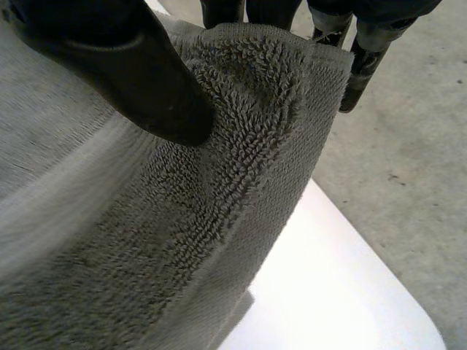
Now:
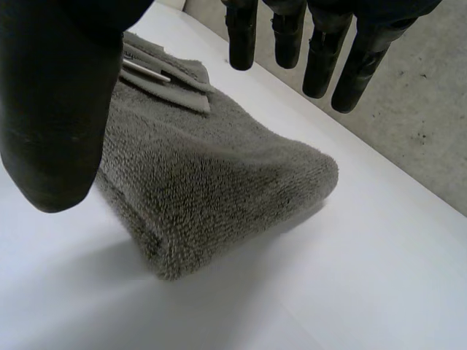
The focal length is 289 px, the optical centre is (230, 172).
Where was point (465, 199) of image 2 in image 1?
[327, 175]
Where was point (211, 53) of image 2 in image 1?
out of view
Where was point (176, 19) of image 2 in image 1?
out of view
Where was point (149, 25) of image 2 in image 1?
out of view
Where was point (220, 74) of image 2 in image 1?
out of view
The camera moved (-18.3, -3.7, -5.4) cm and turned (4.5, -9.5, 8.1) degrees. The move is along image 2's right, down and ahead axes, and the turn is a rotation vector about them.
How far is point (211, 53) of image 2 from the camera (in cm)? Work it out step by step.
Same point in image 1: out of view, so can't triangulate
Estimated depth ≈ 65.8 cm
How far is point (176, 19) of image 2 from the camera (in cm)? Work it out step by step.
Same point in image 1: out of view, so can't triangulate
Estimated depth ≈ 77.7 cm
